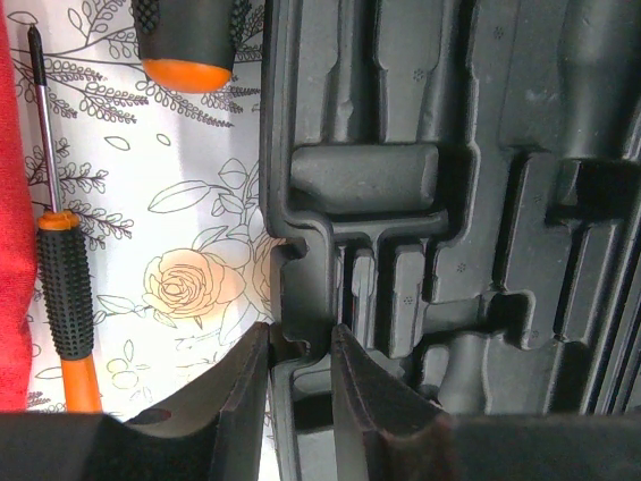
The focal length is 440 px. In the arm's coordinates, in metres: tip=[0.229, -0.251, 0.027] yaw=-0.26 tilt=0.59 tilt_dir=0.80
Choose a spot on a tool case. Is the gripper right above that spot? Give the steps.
Tool case: at (466, 186)
Where the gripper would land: (298, 333)
Error right in the picture: about 0.057 m
Error up in the picture: about 0.047 m
Picture right, in the arm's axes = (cos(yaw), sin(yaw)) = (cos(-0.26), sin(-0.26)) = (0.966, -0.257)
Picture up, in the arm's axes = (-sin(yaw), cos(yaw)) = (0.257, 0.966)
Move = error right * picture right + error up * picture up = 0.057 * (0.966, -0.257) + 0.047 * (0.257, 0.966) = (0.067, 0.031) m
Target = tip + move = (0.229, -0.251) + (0.067, 0.031) = (0.296, -0.220) m
Length of the move = sqrt(0.067^2 + 0.031^2) = 0.074 m
Lined up (within 0.02 m)? 0.074 >= 0.02, so no
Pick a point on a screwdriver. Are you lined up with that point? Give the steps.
Screwdriver: at (60, 238)
Where the gripper would land: (298, 333)
Error right in the picture: about -0.067 m
Error up in the picture: about 0.036 m
Picture right, in the arm's axes = (cos(yaw), sin(yaw)) = (cos(-0.26), sin(-0.26)) = (0.966, -0.257)
Picture up, in the arm's axes = (-sin(yaw), cos(yaw)) = (0.257, 0.966)
Move = error right * picture right + error up * picture up = -0.067 * (0.966, -0.257) + 0.036 * (0.257, 0.966) = (-0.055, 0.052) m
Target = tip + move = (0.229, -0.251) + (-0.055, 0.052) = (0.174, -0.199) m
Length of the move = sqrt((-0.055)^2 + 0.052^2) = 0.076 m
Lined up (within 0.02 m)? 0.076 >= 0.02, so no
